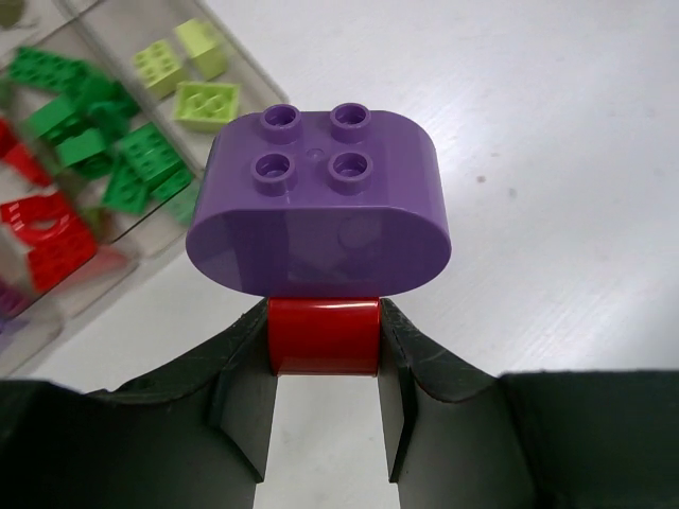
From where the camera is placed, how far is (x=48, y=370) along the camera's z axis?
0.318m

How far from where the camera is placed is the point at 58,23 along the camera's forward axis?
0.357 m

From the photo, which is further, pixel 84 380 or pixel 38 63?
pixel 38 63

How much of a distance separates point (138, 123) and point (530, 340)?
0.362 m

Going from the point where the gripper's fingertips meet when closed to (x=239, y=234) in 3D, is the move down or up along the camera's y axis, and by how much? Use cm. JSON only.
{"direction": "up", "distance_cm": 2.2}

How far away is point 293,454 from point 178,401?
27.5cm

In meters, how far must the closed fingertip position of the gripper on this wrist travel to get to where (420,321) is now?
0.184

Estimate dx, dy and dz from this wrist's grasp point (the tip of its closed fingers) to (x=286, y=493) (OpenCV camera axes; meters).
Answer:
(-0.035, 0.155, 0.152)

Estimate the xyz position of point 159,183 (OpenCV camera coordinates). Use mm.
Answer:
(-139, -58, 315)

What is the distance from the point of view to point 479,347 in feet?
1.034

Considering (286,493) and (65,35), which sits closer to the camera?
(286,493)

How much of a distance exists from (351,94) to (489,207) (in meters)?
0.147

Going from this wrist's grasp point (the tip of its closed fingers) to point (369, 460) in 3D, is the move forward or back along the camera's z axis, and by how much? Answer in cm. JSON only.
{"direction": "forward", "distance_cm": 15.5}

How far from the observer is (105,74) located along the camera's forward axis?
355 mm

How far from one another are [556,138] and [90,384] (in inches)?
16.51

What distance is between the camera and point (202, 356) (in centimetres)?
9.1

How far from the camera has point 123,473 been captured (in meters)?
0.051

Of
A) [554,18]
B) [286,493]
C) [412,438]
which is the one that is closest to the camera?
[412,438]

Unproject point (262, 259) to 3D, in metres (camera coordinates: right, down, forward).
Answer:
(-0.019, 0.000, 0.099)

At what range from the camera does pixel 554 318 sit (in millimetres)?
317

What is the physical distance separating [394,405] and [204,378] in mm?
42

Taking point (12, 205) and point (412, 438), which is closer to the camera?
point (412, 438)

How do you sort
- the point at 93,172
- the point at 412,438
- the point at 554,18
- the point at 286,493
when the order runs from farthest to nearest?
the point at 554,18 > the point at 93,172 > the point at 286,493 > the point at 412,438

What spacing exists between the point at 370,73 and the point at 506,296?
0.706ft

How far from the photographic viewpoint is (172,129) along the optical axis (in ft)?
1.130

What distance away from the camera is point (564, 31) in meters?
0.354

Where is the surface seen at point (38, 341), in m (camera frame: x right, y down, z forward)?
(-0.234, 0.063, 0.315)
